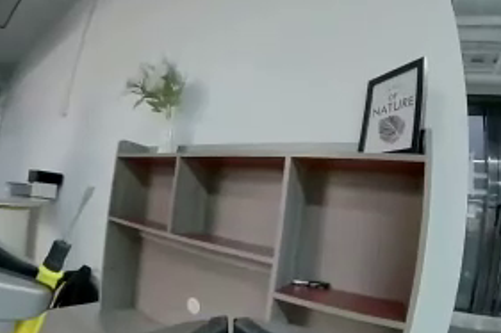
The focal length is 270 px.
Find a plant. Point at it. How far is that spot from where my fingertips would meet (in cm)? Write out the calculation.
Where the fingertips would meet: pixel (208, 309), depth ≈ 10.7 cm
Plant: pixel (159, 84), depth ≈ 81.9 cm
Forward = object depth − fingertip depth = 81.9 − 10.7 = 71.2 cm
Right of the fingertips ≈ -20.4 cm
Down from the fingertips ≈ -36.9 cm
Total distance = √(forward² + right² + down²) = √(71.2² + (-20.4)² + (-36.9)²) = 82.7 cm
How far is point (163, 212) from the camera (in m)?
0.931
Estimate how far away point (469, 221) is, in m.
2.312
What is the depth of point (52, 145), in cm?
167.9
